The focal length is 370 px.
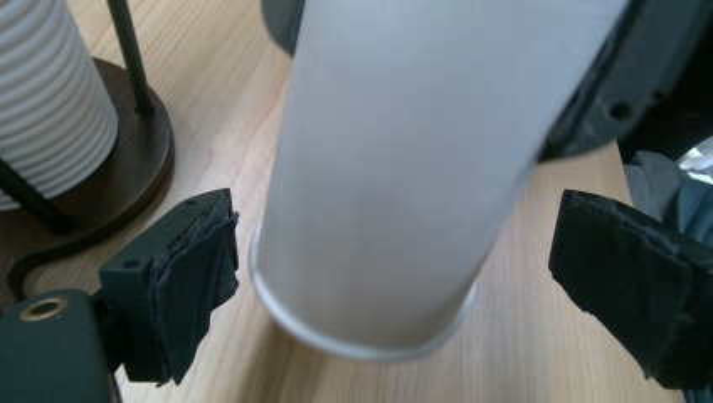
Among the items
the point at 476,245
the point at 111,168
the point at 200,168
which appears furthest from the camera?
the point at 200,168

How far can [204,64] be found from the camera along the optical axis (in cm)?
21.1

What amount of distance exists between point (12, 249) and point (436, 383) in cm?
17.0

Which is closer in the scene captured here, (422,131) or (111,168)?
(422,131)

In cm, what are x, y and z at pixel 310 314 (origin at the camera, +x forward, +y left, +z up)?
(9.3, 1.2, -2.9)

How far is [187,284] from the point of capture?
0.072m

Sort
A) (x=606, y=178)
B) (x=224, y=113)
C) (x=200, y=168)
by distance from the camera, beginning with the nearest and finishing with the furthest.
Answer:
1. (x=200, y=168)
2. (x=224, y=113)
3. (x=606, y=178)

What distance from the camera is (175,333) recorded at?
0.068 m

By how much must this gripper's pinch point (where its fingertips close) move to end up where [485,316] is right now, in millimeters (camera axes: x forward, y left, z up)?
(60, -51, -47)

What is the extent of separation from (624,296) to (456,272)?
3.5 cm

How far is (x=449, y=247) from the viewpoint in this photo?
78 millimetres

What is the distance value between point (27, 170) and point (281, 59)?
0.475 ft

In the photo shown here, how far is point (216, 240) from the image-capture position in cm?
8.2

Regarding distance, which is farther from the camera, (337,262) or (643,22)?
(337,262)

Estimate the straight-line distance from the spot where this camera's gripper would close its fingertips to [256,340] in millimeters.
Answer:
75

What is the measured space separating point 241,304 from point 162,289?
92 millimetres

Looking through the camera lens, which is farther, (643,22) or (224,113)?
(224,113)

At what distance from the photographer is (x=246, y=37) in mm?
230

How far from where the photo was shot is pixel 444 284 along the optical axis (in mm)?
85

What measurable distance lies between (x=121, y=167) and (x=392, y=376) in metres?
0.145

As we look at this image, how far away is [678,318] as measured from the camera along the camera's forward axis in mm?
65

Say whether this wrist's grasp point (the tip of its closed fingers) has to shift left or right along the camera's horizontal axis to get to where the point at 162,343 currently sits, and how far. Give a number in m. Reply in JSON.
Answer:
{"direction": "left", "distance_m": 0.044}

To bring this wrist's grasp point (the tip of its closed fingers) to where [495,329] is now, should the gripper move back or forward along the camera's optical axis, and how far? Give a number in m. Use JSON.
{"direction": "forward", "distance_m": 0.057}

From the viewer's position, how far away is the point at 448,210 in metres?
0.072

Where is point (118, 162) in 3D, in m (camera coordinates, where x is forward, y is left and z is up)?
(0.157, 0.103, 0.017)

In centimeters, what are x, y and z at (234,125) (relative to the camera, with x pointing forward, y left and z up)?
(19.4, 6.5, 4.1)
